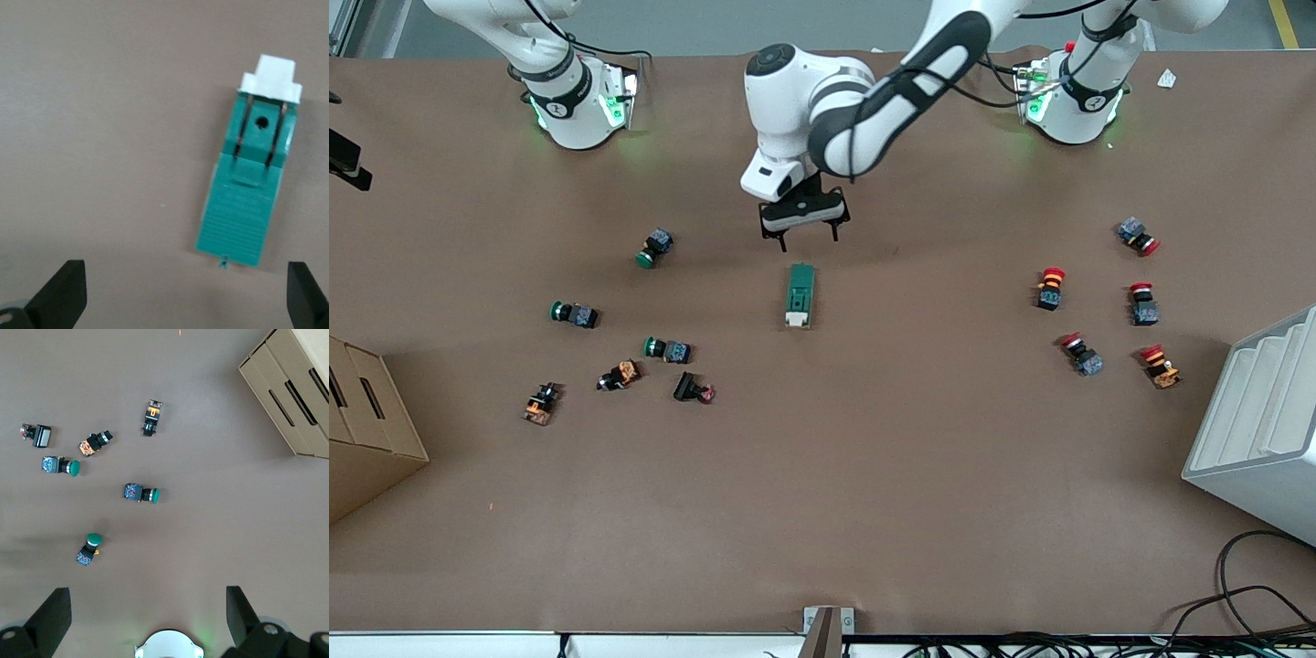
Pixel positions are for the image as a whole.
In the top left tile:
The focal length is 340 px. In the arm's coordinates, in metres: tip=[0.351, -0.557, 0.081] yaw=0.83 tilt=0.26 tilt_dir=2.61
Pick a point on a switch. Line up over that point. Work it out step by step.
Switch: at (252, 183)
Going straight down, the gripper lands at: (201, 255)
Error right in the picture ≈ 0.037 m
Error up in the picture ≈ 0.050 m
Picture right, in the arm's axes = (cos(yaw), sin(yaw)) = (cos(0.83), sin(0.83)) = (0.675, 0.738)
Picture up, in the arm's axes = (-sin(yaw), cos(yaw)) = (-0.738, 0.675)
Move = error right × picture right + error up × picture up = 0.037 × (0.675, 0.738) + 0.050 × (-0.738, 0.675) = (-0.012, 0.061) m
Target = tip + move = (0.351, -0.557) + (-0.012, 0.061) = (0.339, -0.496) m
Length of the move = √((-0.012)² + 0.061²) = 0.062 m
Already lined up (within 0.02 m)? 0.062 ≥ 0.02, so no
